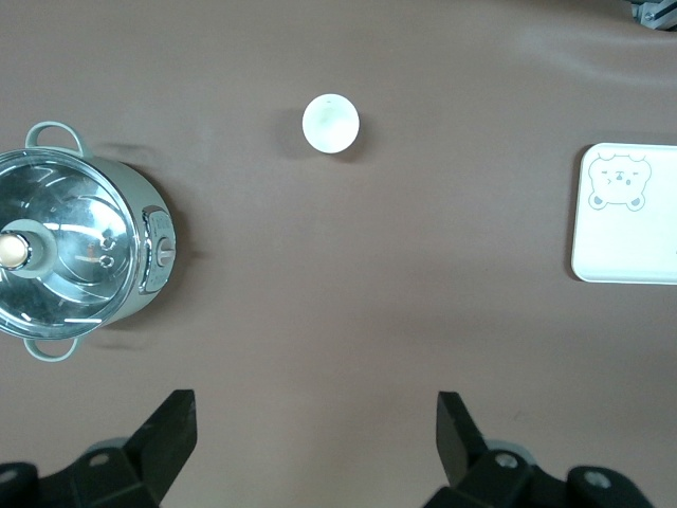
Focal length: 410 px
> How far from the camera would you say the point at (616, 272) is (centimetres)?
The camera is 66.1 cm from the point at (616, 272).
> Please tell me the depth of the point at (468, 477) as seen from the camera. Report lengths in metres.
About 0.099 m.
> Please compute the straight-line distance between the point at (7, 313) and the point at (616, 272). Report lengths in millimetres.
Looks like 892 mm.
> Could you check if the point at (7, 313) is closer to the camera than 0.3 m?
no
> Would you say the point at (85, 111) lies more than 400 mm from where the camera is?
yes
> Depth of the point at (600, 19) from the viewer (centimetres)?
About 62.6 cm from the camera.
